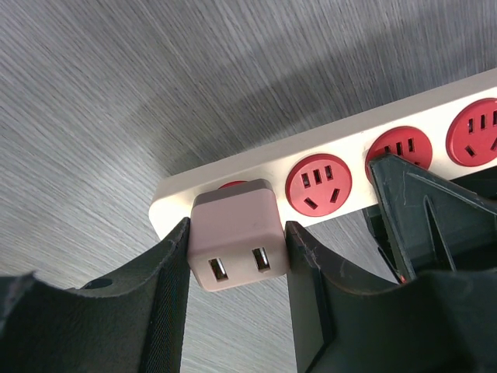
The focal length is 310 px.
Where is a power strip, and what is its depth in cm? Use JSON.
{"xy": [430, 112], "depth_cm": 15.3}
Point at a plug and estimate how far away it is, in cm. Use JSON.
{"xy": [237, 246], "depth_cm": 12.3}
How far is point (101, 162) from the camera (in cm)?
19.3
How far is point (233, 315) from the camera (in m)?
0.330
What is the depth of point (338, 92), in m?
0.219
